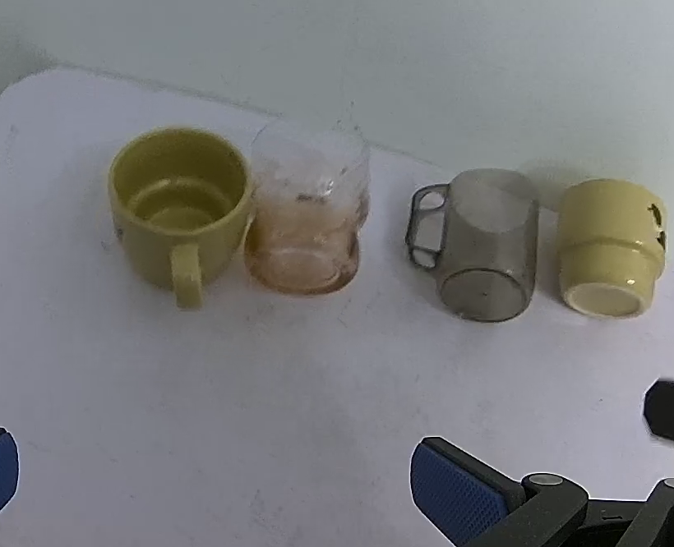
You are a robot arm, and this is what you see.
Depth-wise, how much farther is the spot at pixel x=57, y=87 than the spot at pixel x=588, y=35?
It's 4.0 inches farther away.
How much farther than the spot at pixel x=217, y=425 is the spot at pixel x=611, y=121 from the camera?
3.1 inches more distance.
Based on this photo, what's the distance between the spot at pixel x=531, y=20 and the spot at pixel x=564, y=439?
Roughly 11.1 inches.
